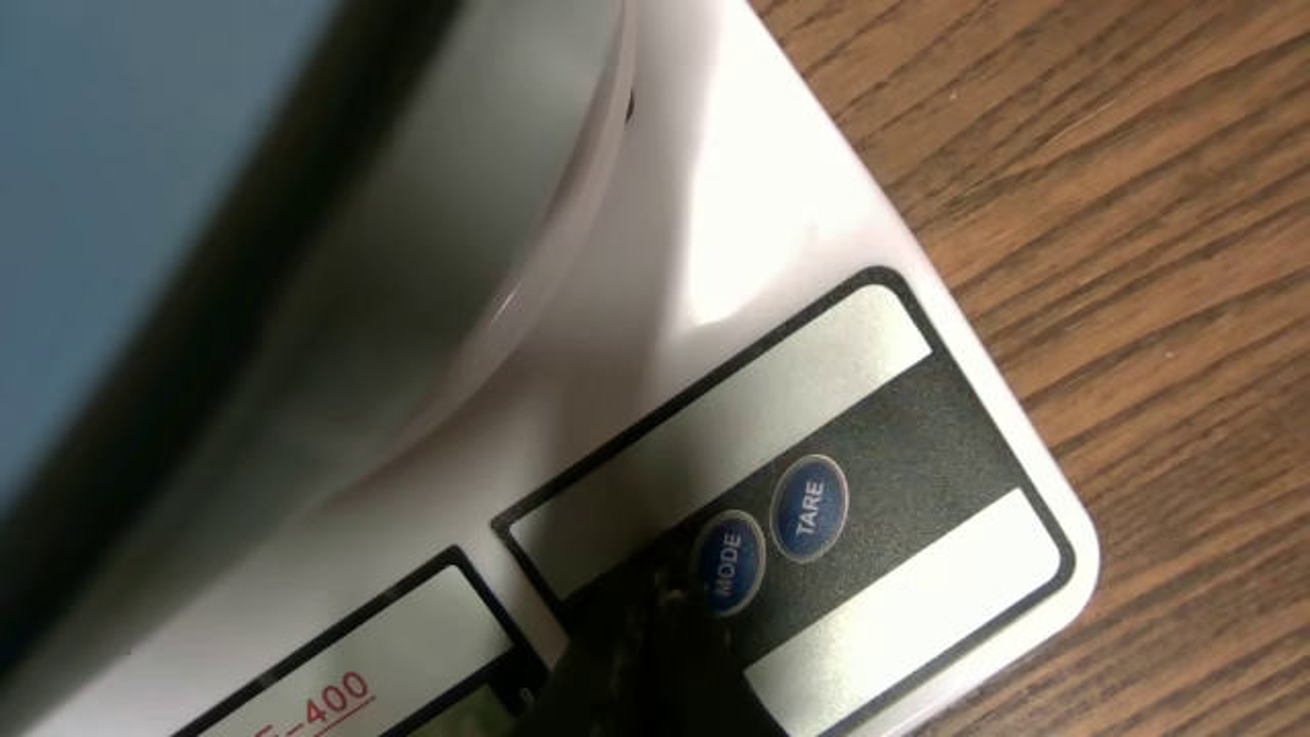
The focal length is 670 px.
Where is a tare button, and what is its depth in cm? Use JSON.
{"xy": [809, 504], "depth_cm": 9.6}
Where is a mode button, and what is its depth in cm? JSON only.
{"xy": [721, 564], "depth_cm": 9.7}
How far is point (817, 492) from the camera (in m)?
0.096
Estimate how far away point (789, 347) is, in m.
0.095
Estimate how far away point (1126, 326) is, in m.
0.113
